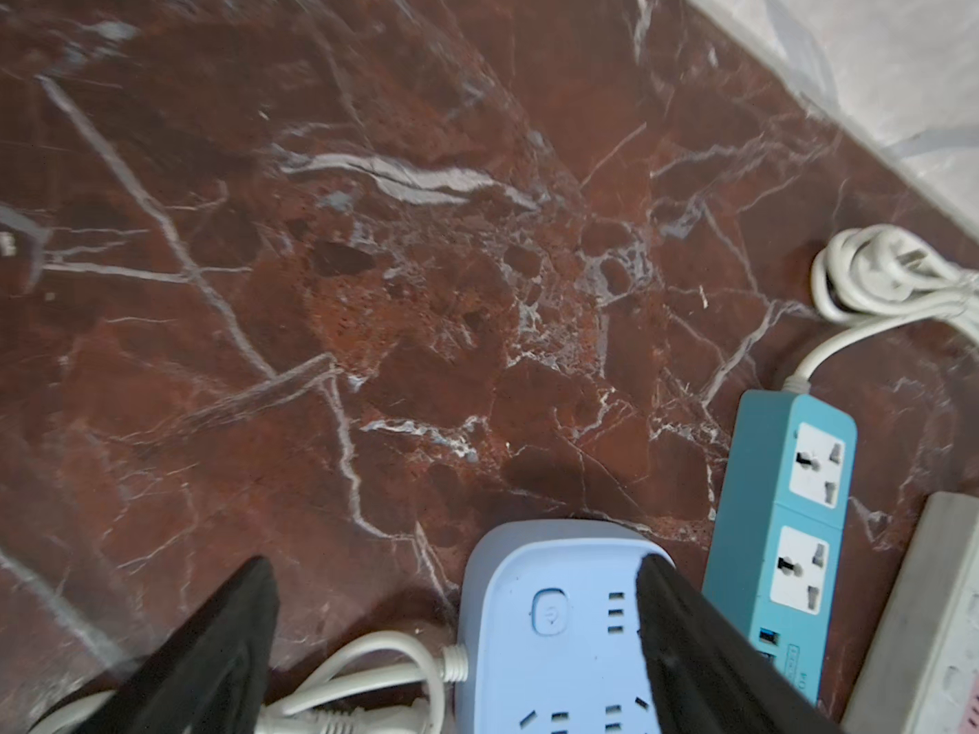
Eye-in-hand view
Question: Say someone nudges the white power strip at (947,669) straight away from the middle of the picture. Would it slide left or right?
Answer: Right

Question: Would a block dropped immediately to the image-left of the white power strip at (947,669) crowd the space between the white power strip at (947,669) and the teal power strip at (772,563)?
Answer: Yes

